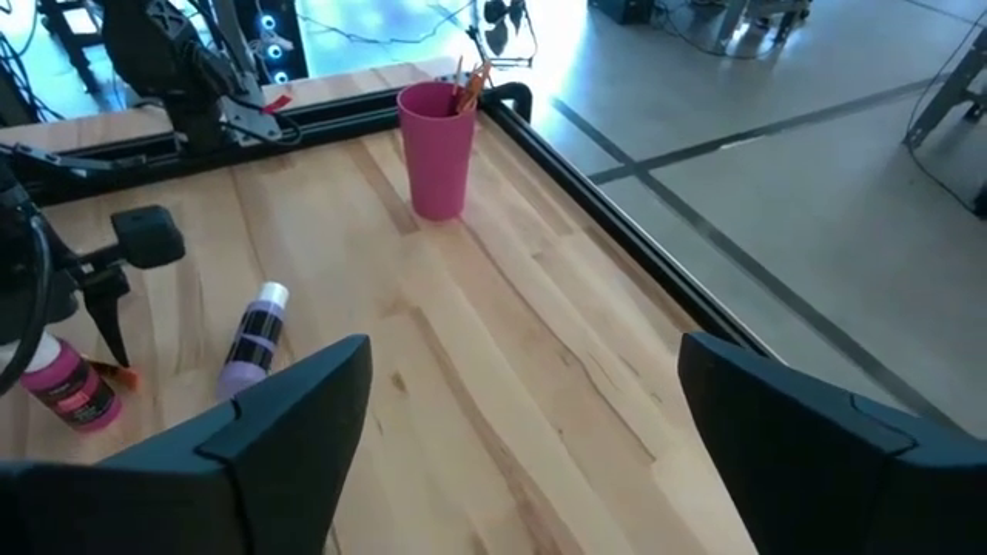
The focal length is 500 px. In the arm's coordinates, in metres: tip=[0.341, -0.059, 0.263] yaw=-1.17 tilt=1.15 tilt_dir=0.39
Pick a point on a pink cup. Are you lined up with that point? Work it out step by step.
Pink cup: pixel (437, 130)
Going straight down, the gripper lands: below the image
Error right in the image ≈ -0.059 m
Error up in the image ≈ 0.360 m
Image right, in the arm's axes = (cos(yaw), sin(yaw)) = (cos(-1.17), sin(-1.17)) = (0.390, -0.921)
Image up, in the arm's axes = (-sin(yaw), cos(yaw)) = (0.921, 0.390)
Move = error right * image right + error up * image up = -0.059 * (0.390, -0.921) + 0.360 * (0.921, 0.390) = (0.309, 0.195) m
New position = tip + move = (0.341, -0.059) + (0.309, 0.195) = (0.650, 0.136) m
Length of the move = sqrt(0.309^2 + 0.195^2) = 0.365 m
Lined up (within 0.02 m)? 0.365 >= 0.02, so no
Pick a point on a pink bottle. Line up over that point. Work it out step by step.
Pink bottle: pixel (59, 378)
Going straight down, the gripper lands: below the image
Error right in the image ≈ -0.294 m
Error up in the image ≈ 0.118 m
Image right, in the arm's axes = (cos(yaw), sin(yaw)) = (cos(-1.17), sin(-1.17)) = (0.390, -0.921)
Image up, in the arm's axes = (-sin(yaw), cos(yaw)) = (0.921, 0.390)
Move = error right * image right + error up * image up = -0.294 * (0.390, -0.921) + 0.118 * (0.921, 0.390) = (-0.006, 0.317) m
New position = tip + move = (0.341, -0.059) + (-0.006, 0.317) = (0.335, 0.258) m
Length of the move = sqrt((-0.006)^2 + 0.317^2) = 0.317 m
Lined up before moving (within 0.02 m)? 0.317 >= 0.02, so no
